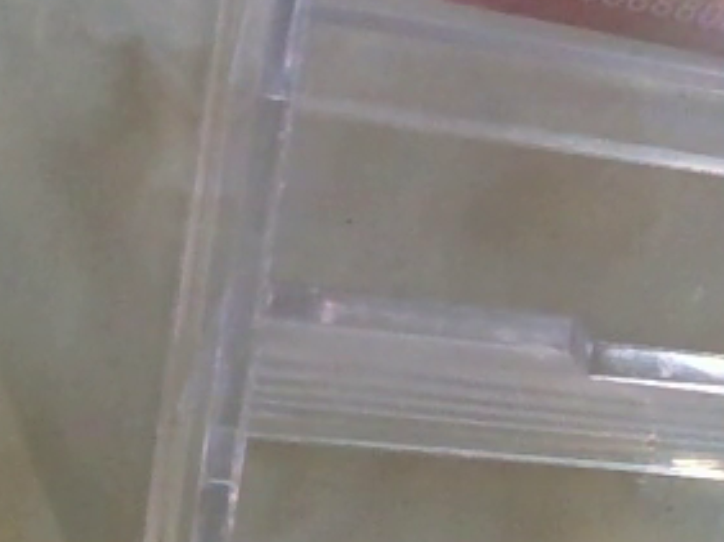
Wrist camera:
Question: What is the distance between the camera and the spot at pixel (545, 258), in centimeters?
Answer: Looks like 12.3 centimetres.

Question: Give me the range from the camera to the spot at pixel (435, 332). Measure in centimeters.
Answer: Roughly 6.8 centimetres from the viewpoint.

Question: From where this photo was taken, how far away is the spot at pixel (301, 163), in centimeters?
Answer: Its depth is about 11.6 centimetres.

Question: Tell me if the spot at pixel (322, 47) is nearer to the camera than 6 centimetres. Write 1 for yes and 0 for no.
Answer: 0

